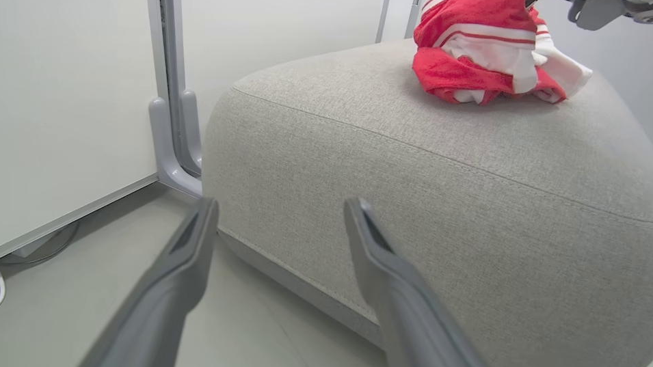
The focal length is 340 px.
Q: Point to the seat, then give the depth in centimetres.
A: column 470, row 222, 30.9cm
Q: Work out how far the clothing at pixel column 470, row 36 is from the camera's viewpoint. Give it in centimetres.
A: 35.6
